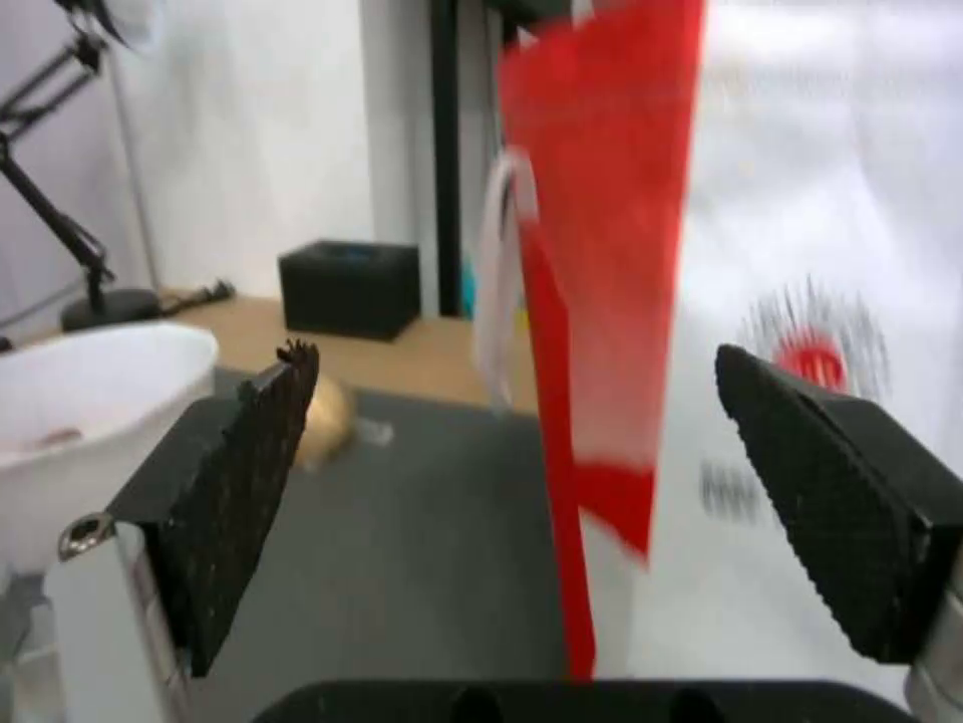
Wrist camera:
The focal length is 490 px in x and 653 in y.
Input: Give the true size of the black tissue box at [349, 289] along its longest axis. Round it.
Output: about 23 centimetres
